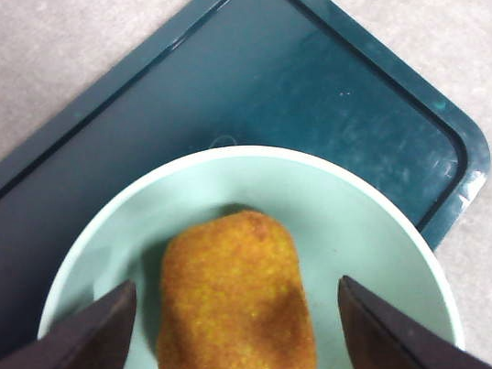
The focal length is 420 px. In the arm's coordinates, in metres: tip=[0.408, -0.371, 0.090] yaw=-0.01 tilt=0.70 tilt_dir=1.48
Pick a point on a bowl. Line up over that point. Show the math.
Bowl: at (346, 228)
Going straight down, the gripper lands at: (240, 293)
Error right in the picture ≈ 0.040 m
Error up in the picture ≈ 0.023 m
Picture right, in the arm's axes = (cos(yaw), sin(yaw)) = (cos(-0.01), sin(-0.01)) = (1.000, -0.010)
Picture up, in the arm's axes = (-sin(yaw), cos(yaw)) = (0.010, 1.000)
Move = error right × picture right + error up × picture up = 0.040 × (1.000, -0.010) + 0.023 × (0.010, 1.000) = (0.040, 0.023) m
Target = tip + move = (0.408, -0.371) + (0.040, 0.023) = (0.448, -0.348) m
Distance to move = √(0.040² + 0.023²) = 0.046 m
Lined up to begin with (within 0.02 m)? 0.046 ≥ 0.02, so no
